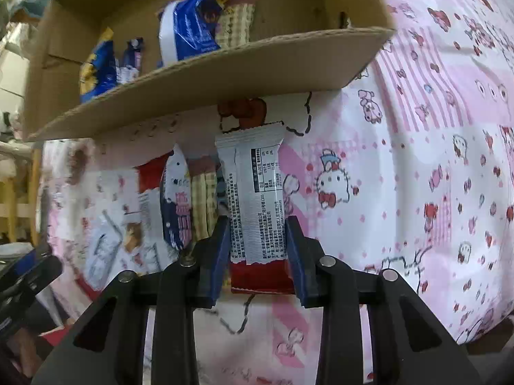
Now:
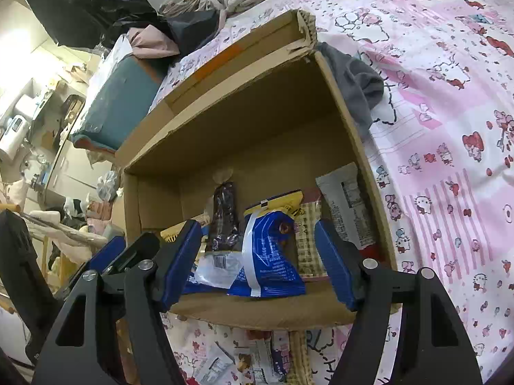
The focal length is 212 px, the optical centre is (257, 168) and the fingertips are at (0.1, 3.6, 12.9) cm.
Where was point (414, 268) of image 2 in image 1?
[376, 101]
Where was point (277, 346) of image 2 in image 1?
[169, 193]
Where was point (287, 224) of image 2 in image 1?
[214, 13]
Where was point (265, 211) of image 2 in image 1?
out of view
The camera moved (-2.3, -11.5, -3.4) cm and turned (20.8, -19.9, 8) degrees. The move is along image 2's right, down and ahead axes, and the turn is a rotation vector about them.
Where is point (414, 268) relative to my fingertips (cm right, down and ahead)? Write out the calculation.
Match in image 1: (376, 101)
Lens distortion: too large to triangulate
Depth by eye ≈ 14.1 cm
Right of the camera ≈ 14.6 cm
Down from the camera ≈ 9.4 cm
Offset = (right, down, depth) - fingertips = (14.6, 9.4, 14.1) - (0.1, 3.6, 12.9) = (14.5, 5.8, 1.2) cm
Would closing now pinch that exact spot? no
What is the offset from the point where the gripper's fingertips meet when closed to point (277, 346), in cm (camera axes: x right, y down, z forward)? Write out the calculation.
Match in image 1: (169, 193)
Lens distortion: too large to triangulate
Depth by eye ≈ 16.6 cm
Right of the camera ≈ 2.1 cm
Down from the camera ≈ 19.0 cm
Offset = (right, down, depth) - fingertips = (2.1, 19.0, 16.6) - (0.1, 3.6, 12.9) = (2.0, 15.4, 3.7) cm
Would closing now pinch that exact spot? no
